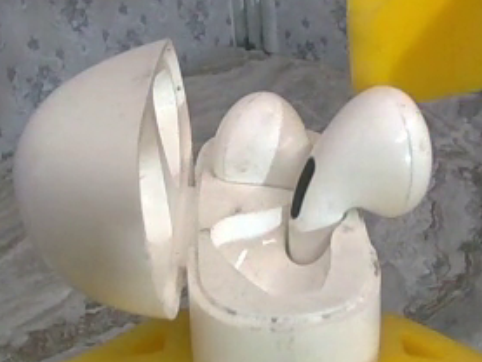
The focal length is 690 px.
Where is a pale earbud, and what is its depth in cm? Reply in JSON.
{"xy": [369, 164], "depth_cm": 6.9}
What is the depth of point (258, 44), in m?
0.89
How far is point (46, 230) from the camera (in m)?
0.07
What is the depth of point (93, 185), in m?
0.07
